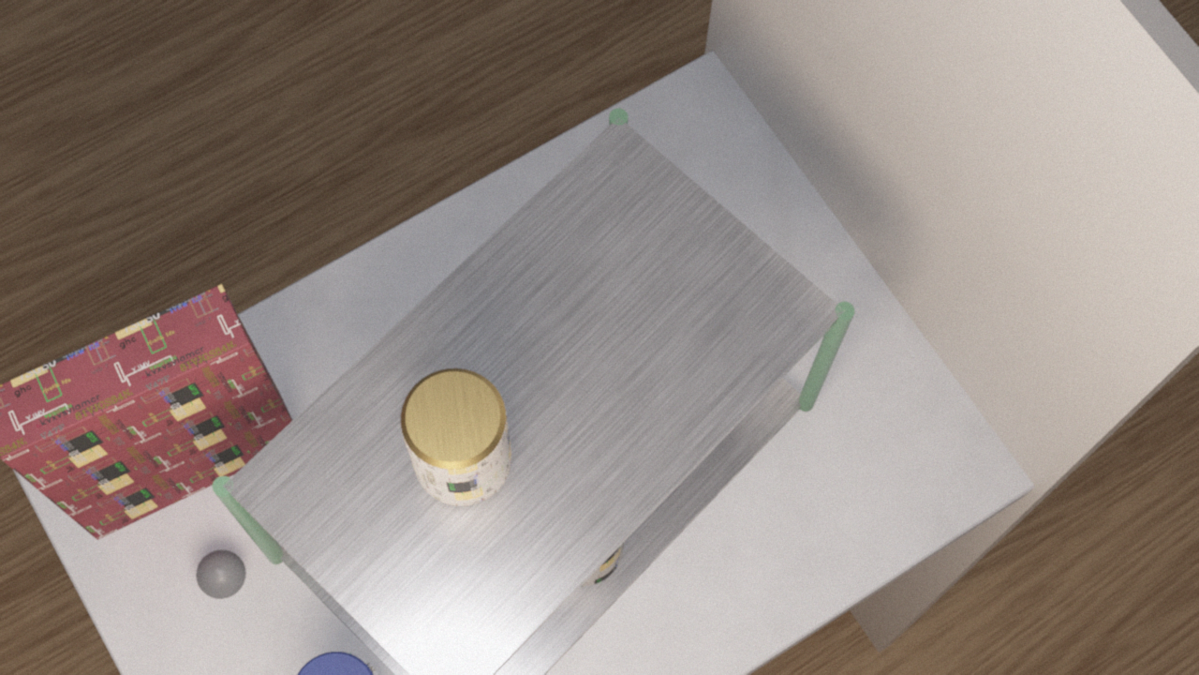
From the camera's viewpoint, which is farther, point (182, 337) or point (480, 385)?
point (182, 337)

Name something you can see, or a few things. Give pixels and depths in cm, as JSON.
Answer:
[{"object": "can", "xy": [457, 436], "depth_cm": 114.6}]

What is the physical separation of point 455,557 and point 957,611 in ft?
4.184

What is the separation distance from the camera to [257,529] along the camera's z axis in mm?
1350

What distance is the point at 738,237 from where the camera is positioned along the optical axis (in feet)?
4.331

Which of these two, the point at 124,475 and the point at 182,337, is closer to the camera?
the point at 182,337

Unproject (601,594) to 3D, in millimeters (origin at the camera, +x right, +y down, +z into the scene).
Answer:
(2, 225, 1448)

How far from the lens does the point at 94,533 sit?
4.765 ft

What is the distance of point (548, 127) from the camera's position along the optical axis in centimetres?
257.8

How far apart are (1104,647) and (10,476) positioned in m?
1.572

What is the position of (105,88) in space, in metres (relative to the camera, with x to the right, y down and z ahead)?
(-0.775, -0.390, 2.591)

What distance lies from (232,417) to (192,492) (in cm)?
14.4

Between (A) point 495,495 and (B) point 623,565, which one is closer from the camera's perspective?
(A) point 495,495

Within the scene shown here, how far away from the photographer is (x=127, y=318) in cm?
246.0

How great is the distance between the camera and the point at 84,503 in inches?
54.35

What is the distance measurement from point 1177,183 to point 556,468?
491 millimetres

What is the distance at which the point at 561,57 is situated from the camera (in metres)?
2.621

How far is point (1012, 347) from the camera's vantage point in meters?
1.387
